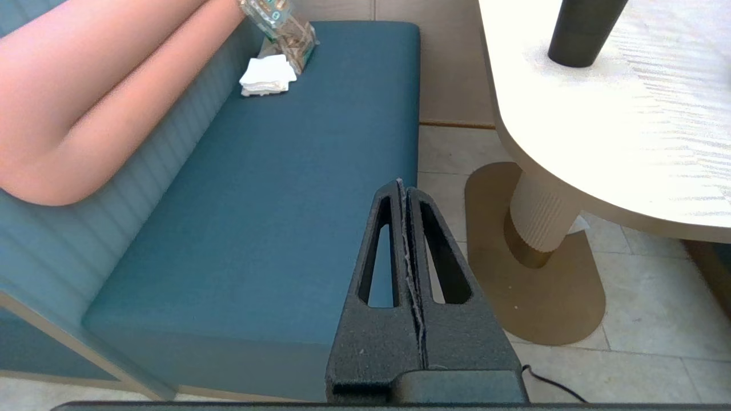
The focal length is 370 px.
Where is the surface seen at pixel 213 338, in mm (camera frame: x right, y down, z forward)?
(-220, 184, 545)

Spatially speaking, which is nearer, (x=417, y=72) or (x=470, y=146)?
(x=417, y=72)

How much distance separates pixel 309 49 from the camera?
1.10 metres

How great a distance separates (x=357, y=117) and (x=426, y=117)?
854 millimetres

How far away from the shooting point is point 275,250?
629 mm

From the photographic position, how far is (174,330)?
0.55 metres

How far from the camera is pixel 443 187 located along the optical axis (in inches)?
54.67

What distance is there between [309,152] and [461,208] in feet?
2.27

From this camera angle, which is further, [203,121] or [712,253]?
[712,253]

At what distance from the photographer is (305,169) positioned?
769mm

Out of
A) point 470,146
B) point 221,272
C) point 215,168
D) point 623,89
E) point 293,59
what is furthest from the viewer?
point 470,146

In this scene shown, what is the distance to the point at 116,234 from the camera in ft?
2.00

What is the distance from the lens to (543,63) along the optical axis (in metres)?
0.50

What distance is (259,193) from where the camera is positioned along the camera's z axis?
0.72 meters

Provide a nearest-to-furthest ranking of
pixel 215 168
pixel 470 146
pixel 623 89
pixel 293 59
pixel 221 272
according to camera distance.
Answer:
pixel 623 89, pixel 221 272, pixel 215 168, pixel 293 59, pixel 470 146

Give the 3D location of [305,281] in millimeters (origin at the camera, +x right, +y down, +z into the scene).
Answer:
(-93, 109, 589)

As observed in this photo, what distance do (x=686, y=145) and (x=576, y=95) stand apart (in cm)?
12.3

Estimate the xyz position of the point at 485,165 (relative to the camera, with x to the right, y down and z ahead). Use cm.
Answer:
(45.3, -17.3, 140.7)

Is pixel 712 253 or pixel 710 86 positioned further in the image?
pixel 712 253

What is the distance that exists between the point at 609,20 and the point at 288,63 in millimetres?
791

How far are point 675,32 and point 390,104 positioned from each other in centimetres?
55.2

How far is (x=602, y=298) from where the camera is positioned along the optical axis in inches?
40.75

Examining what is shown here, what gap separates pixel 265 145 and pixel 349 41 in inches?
21.98
